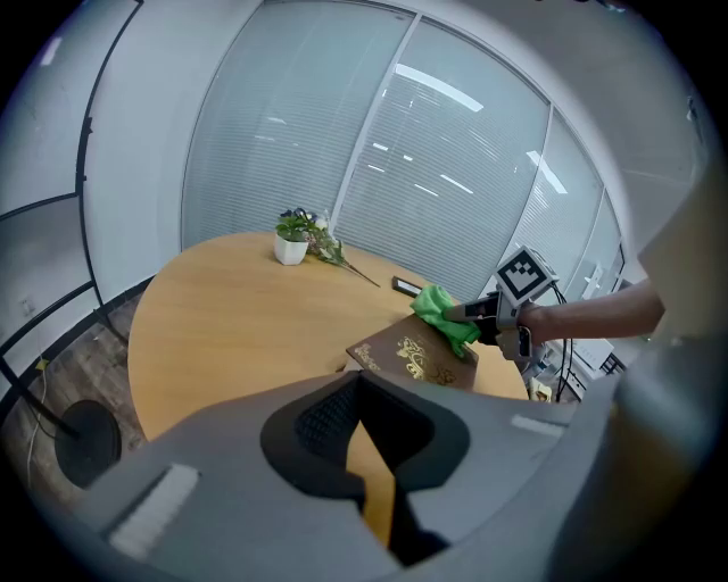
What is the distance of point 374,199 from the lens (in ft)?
2.732

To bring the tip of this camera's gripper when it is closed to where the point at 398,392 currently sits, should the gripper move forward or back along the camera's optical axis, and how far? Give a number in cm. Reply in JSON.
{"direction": "back", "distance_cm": 3.2}

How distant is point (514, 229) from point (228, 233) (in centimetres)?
182.7

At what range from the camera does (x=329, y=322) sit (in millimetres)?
294

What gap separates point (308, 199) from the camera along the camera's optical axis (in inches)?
32.09

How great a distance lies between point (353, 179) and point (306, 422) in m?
0.953

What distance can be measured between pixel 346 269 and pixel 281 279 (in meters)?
0.237

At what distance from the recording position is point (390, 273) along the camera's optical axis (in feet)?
2.355

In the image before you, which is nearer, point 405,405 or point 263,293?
point 405,405

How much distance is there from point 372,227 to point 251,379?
2.865ft

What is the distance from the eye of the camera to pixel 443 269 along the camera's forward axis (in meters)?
0.997

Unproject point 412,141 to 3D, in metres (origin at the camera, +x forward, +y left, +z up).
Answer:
(0.699, -0.261, 0.753)

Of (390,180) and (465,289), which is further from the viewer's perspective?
(465,289)

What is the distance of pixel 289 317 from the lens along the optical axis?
0.868 feet

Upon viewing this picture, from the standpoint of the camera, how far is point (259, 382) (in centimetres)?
15.7

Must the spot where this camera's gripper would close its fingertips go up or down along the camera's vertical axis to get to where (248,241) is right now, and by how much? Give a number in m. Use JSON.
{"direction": "up", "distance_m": 0.202}

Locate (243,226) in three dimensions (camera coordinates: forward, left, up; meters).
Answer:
(0.850, 0.677, 0.358)

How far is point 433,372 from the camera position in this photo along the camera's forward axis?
203 mm

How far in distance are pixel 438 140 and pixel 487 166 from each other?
33.2cm

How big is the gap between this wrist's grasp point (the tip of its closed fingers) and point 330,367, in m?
0.123

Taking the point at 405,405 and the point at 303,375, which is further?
the point at 303,375

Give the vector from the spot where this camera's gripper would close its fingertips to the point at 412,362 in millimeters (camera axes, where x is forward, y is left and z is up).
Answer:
(96, -58, -42)

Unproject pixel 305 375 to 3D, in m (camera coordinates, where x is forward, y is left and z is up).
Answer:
(0.187, 0.066, -0.104)

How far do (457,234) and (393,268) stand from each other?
485mm

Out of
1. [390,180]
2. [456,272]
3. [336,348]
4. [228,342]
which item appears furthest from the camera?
[456,272]

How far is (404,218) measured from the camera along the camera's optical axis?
0.875 metres

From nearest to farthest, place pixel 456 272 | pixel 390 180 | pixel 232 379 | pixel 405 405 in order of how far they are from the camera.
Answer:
pixel 405 405, pixel 232 379, pixel 390 180, pixel 456 272
